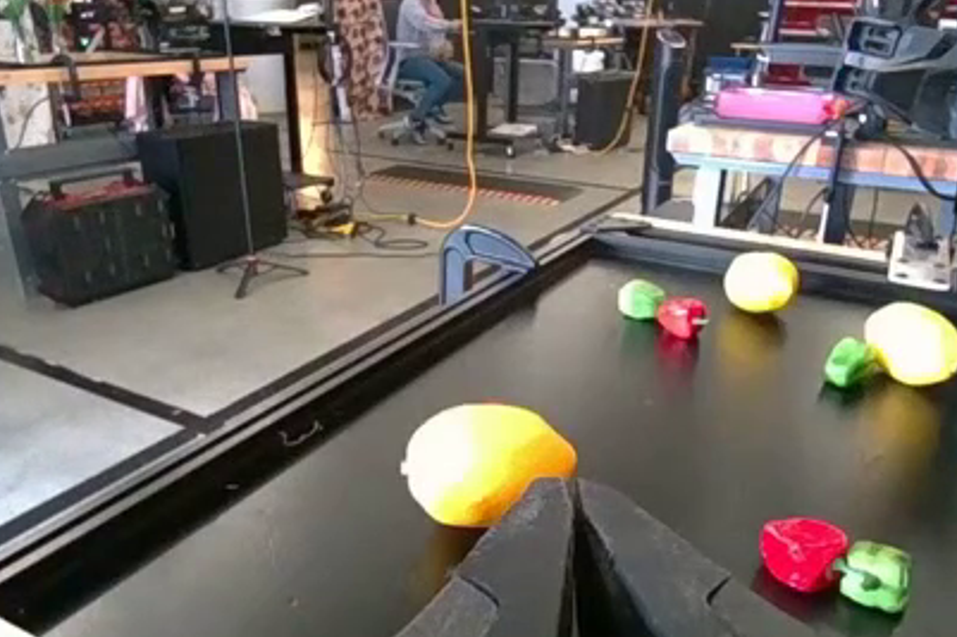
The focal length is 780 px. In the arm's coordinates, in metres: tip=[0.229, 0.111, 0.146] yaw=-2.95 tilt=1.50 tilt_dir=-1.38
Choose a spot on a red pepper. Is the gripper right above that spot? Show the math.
Red pepper: at (805, 542)
Where the gripper would land: below the picture
Gap right in the picture: about 0.118 m
Gap up in the picture: about 0.181 m
Picture right, in the arm's axes = (cos(yaw), sin(yaw)) = (cos(-2.95), sin(-2.95)) = (-0.982, -0.190)
Picture up, in the arm's axes = (-sin(yaw), cos(yaw)) = (0.190, -0.982)
Move = gap right * picture right + gap up * picture up = 0.118 * (-0.982, -0.190) + 0.181 * (0.190, -0.982) = (-0.081, -0.200) m
Target = tip + move = (0.229, 0.111) + (-0.081, -0.200) = (0.148, -0.089) m
Distance to move = sqrt((-0.081)^2 + (-0.200)^2) = 0.216 m
Lined up (within 0.02 m)? 0.216 >= 0.02, so no
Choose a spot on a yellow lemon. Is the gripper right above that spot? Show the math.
Yellow lemon: at (488, 447)
Where the gripper would land: below the picture
Gap right in the picture: about -0.019 m
Gap up in the picture: about 0.211 m
Picture right, in the arm's axes = (cos(yaw), sin(yaw)) = (cos(-2.95), sin(-2.95)) = (-0.982, -0.190)
Picture up, in the arm's axes = (-sin(yaw), cos(yaw)) = (0.190, -0.982)
Move = gap right * picture right + gap up * picture up = -0.019 * (-0.982, -0.190) + 0.211 * (0.190, -0.982) = (0.059, -0.204) m
Target = tip + move = (0.229, 0.111) + (0.059, -0.204) = (0.288, -0.093) m
Distance to move = sqrt(0.059^2 + (-0.204)^2) = 0.212 m
Lined up (within 0.02 m)? 0.212 >= 0.02, so no
